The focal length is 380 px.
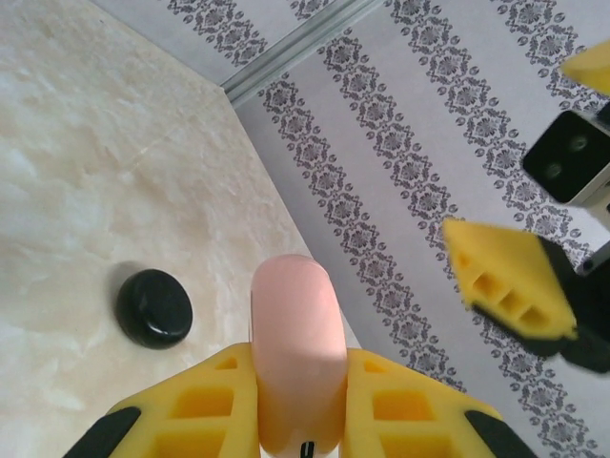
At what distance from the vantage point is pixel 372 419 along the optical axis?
0.062 metres

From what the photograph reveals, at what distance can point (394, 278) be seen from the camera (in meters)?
0.646

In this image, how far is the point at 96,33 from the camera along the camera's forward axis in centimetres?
35.3

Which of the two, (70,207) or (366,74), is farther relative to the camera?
(366,74)

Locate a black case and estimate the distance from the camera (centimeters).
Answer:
(154, 306), 21.3 centimeters

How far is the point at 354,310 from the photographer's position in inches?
26.29

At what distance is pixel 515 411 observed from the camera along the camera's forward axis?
598 mm

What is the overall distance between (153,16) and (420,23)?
1.375 feet

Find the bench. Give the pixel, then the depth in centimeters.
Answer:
[86,144], 26.0 centimeters

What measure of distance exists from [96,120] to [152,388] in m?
0.274

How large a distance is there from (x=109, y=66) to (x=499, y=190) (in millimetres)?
562

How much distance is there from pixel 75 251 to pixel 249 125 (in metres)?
0.549

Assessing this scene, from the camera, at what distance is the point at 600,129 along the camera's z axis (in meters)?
0.190

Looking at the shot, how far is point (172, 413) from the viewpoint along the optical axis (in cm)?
6.4

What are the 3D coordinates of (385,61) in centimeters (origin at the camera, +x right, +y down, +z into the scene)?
(14.8, -29.1, 63.6)

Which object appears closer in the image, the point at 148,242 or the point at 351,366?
the point at 351,366

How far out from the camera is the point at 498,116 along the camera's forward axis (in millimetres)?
590

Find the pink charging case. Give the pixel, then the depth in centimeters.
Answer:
(295, 324), 7.5 centimeters

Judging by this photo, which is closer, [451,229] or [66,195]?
[451,229]

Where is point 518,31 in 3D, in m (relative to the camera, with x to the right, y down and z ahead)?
(0.343, -0.312, 0.576)
